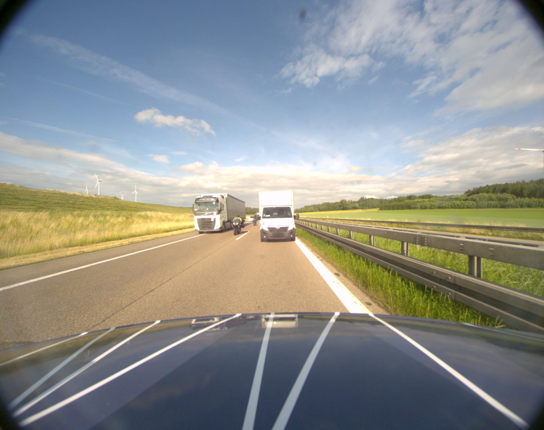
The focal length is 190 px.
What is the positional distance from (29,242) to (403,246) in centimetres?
1820

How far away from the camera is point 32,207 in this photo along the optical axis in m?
28.8

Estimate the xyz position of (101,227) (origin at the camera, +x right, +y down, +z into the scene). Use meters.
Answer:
(-18.22, 1.09, 20.24)

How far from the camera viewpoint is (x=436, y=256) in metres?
2.73

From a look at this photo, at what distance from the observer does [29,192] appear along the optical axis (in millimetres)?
47298

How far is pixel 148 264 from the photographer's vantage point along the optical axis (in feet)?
23.2

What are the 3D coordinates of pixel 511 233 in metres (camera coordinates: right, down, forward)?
(16.72, 1.12, 13.42)

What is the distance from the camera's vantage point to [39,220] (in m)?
19.1

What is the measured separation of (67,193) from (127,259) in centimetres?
8563

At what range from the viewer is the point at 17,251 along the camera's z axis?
9724 mm

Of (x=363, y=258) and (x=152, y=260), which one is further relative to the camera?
(x=152, y=260)

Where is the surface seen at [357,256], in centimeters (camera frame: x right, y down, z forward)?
(220, 101, 499)

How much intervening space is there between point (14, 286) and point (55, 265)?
308 cm

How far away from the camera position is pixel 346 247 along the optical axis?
568cm

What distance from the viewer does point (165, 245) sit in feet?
39.7

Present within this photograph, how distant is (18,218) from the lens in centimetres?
1946

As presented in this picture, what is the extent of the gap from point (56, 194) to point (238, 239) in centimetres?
7245

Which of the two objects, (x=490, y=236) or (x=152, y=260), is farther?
(x=490, y=236)

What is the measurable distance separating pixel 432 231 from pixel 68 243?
29.3m

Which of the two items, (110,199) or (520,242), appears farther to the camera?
(110,199)

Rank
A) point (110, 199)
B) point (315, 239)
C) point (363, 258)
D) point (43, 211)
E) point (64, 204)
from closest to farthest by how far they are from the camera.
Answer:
point (363, 258) < point (315, 239) < point (43, 211) < point (64, 204) < point (110, 199)

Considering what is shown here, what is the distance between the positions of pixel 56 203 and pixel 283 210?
48593mm

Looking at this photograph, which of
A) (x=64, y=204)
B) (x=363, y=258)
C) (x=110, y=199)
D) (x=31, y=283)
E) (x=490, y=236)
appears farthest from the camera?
(x=110, y=199)
